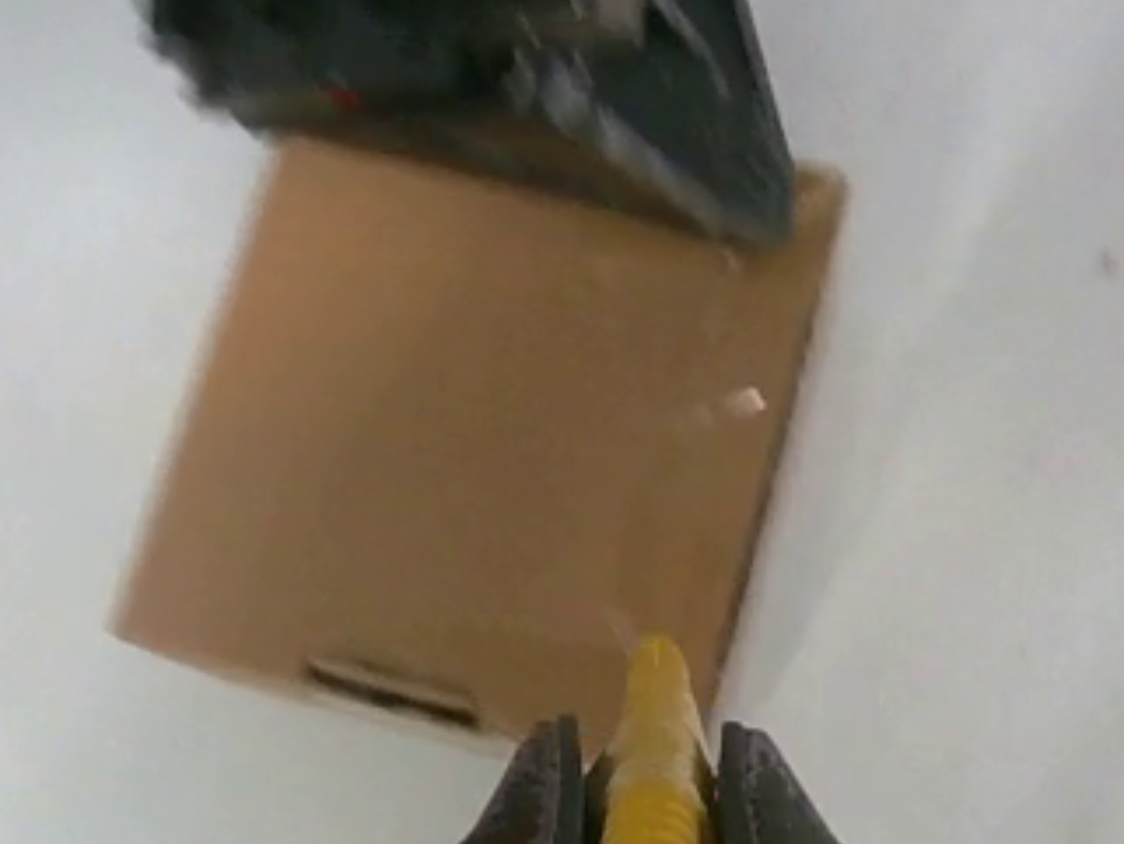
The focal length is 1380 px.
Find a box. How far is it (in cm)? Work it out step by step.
Position in the image: (488, 422)
Endpoints: (210, 341), (769, 486)
Apparent size = sqrt((769 - 210)**2 + (486 - 341)**2) = 577 px
Physical size ~ 10.1 cm
Depth = focal length * physical size / apparent size = 1380 * 10.1 / 577 = 24.2 cm
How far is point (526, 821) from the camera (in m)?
0.112
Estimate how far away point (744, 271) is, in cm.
23.4
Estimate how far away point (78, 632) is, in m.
0.292
